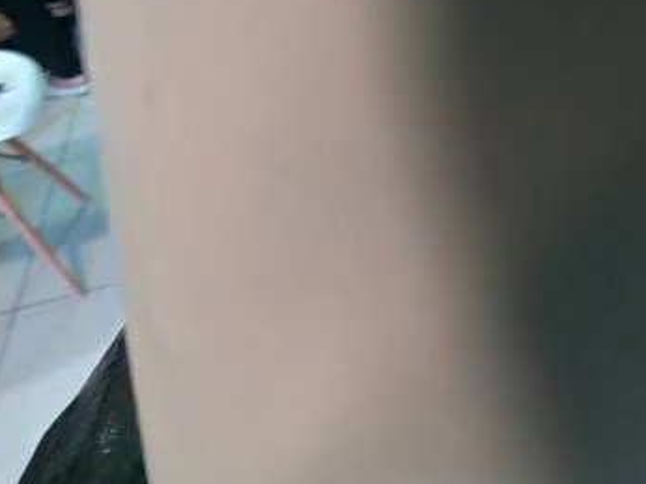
1. Is the spot at pixel 415,8 less than 2 cm from the camera?
(A) No
(B) Yes
A
2. What's the distance from my viewpoint to the spot at pixel 292,42?
(A) 2.4 cm
(B) 4.6 cm
B
3. Report the point-to-point distance between the spot at pixel 622,402 and the spot at pixel 415,8.
(A) 4.8 cm
(B) 3.1 cm
(C) 2.0 cm
(D) 1.3 cm
B
4. Between the spot at pixel 529,34 and the spot at pixel 62,441, what's closest to the camera?
(A) the spot at pixel 529,34
(B) the spot at pixel 62,441
A
5. how far away is the spot at pixel 622,402 from the camera in this shot
(A) 14.9 cm
(B) 8.9 cm
(C) 5.4 cm
(D) 3.2 cm
C
